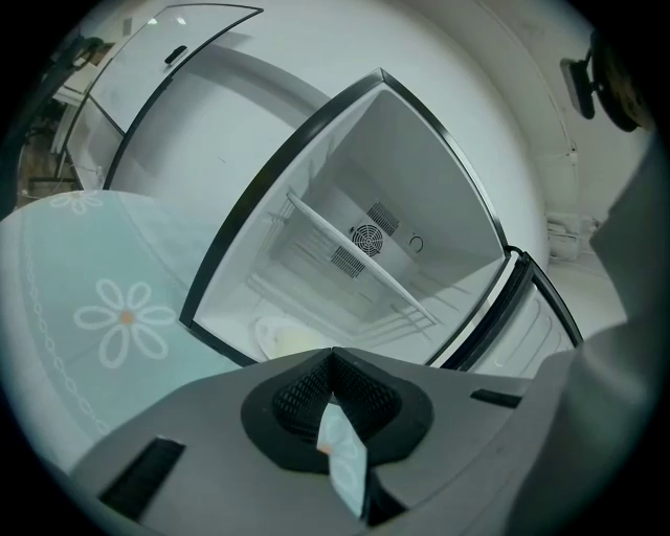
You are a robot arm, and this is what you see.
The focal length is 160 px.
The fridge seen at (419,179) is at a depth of 24.6 cm.
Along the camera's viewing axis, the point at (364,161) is 30.0 cm out.
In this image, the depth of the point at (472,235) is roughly 25.2 cm.
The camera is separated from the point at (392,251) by 39.5 cm.
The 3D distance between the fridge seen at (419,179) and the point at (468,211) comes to 10.5 cm.
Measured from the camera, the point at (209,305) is 17.9 cm away.
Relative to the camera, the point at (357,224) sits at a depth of 36.5 cm.
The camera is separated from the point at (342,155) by 27.1 cm.
